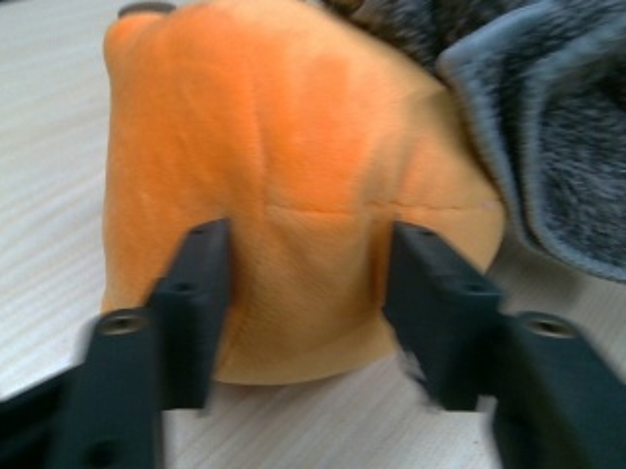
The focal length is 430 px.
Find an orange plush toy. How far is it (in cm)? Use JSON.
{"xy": [288, 131], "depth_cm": 9.3}
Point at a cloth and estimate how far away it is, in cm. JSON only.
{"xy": [560, 161], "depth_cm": 14.1}
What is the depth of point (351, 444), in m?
0.146
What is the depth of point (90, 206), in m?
0.208
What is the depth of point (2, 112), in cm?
25.1
